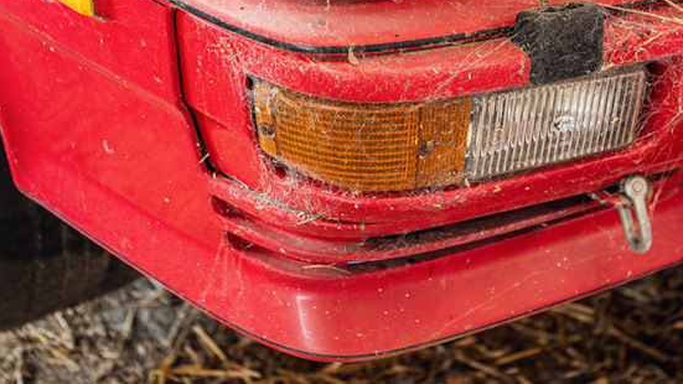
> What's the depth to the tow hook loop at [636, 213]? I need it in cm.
147.0 centimetres.
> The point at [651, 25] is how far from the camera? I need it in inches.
53.3 inches.
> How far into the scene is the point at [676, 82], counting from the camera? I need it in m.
1.394 metres.
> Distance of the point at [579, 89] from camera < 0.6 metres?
No.
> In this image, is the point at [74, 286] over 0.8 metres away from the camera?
Yes.
